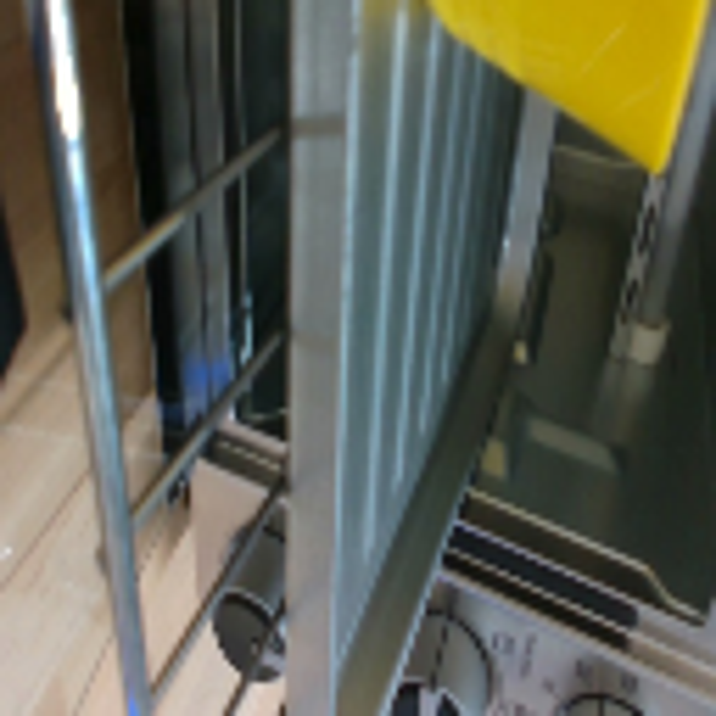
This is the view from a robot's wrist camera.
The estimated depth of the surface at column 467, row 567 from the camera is 9.6 inches.
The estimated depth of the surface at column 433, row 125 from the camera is 6.4 inches.
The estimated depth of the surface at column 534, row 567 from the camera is 9.4 inches.
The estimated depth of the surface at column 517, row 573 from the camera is 9.5 inches.
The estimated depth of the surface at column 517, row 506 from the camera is 9.8 inches.
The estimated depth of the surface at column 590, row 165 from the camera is 15.3 inches.
